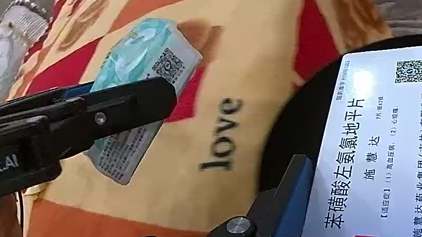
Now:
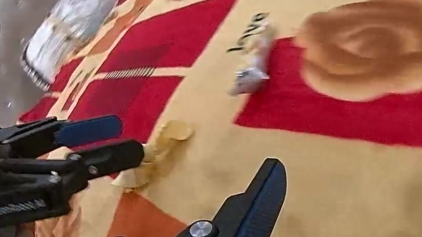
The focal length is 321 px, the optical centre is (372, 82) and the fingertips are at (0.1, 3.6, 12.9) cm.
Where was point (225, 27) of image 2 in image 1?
[89, 67]
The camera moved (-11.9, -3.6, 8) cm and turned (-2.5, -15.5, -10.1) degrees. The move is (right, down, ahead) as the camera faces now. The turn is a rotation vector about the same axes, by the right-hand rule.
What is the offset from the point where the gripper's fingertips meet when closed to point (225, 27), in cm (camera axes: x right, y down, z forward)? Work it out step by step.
Same point in image 1: (89, 67)
Lens distortion: too large to triangulate
Depth by eye ≈ 31.8 cm
Right of the camera ≈ -16.0 cm
Down from the camera ≈ -6.0 cm
Offset = (right, down, depth) - fingertips = (-16.0, -6.0, 31.8) - (0.1, 3.6, 12.9) = (-16.1, -9.6, 18.9) cm
Between the fingers? no
